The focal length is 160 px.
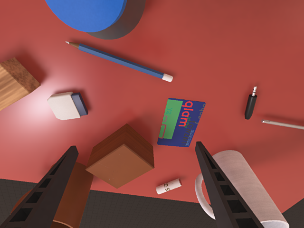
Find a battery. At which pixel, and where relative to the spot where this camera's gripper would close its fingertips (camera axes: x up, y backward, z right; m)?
[169, 186], offset (-0.114, -0.195, 0.043)

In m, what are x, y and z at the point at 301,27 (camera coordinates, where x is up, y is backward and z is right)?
(0.095, -0.179, 0.164)

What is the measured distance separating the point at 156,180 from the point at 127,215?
1.906m

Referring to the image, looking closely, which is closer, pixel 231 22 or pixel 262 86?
pixel 231 22

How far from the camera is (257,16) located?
0.561ft

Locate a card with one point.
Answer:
(180,122)

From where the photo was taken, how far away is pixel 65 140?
0.821 feet

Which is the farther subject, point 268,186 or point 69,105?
point 268,186

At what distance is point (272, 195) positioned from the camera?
0.368 meters

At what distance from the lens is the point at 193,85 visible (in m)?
0.211

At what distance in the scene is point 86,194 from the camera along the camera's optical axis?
26.4cm

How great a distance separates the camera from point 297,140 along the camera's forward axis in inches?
10.80

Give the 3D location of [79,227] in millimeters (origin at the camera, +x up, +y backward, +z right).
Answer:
(-1382, -1990, -878)

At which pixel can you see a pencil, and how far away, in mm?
[121,61], 183 mm

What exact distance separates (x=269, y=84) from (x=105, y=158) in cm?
23.7

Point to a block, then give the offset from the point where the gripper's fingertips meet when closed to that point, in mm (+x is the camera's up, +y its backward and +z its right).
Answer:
[121,157], offset (-33, -97, -29)

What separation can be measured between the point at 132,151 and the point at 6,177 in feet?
0.846

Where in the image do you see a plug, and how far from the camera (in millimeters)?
[67, 105], 207 millimeters

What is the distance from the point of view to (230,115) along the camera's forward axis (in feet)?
0.785

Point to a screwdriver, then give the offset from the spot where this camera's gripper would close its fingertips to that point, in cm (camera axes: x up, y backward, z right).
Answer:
[282, 124], offset (0.9, -12.4, 20.3)

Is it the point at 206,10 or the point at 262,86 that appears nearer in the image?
the point at 206,10

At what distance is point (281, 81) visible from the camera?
0.213m
